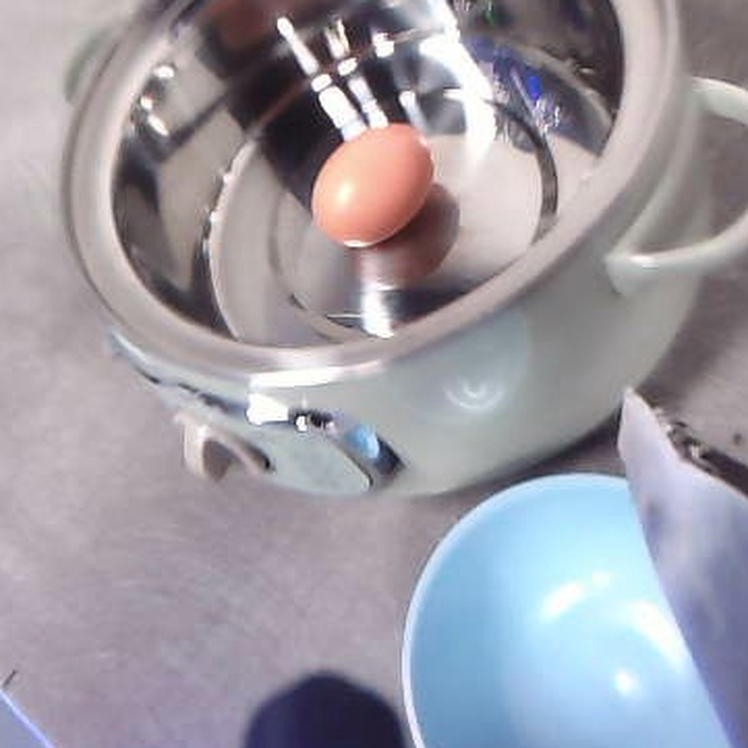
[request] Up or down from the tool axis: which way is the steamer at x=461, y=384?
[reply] To aim directly at the steamer at x=461, y=384, the end effector must shift, in its own frame, down.
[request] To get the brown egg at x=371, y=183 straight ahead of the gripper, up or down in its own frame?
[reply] To aim directly at the brown egg at x=371, y=183, the end effector must shift, in its own frame, down.
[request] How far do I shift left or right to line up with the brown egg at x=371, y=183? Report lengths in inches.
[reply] The left/right displacement of the brown egg at x=371, y=183 relative to the tool tip is 1.0 inches right.
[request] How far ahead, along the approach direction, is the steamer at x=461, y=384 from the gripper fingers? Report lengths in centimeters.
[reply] The forward offset of the steamer at x=461, y=384 from the gripper's fingertips along the gripper's axis is 14.0 centimeters.
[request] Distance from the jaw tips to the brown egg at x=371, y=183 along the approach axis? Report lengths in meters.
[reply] For the fingertips to be even with the brown egg at x=371, y=183, the arm must advance 0.247 meters.
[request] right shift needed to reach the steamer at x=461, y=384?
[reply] Yes.
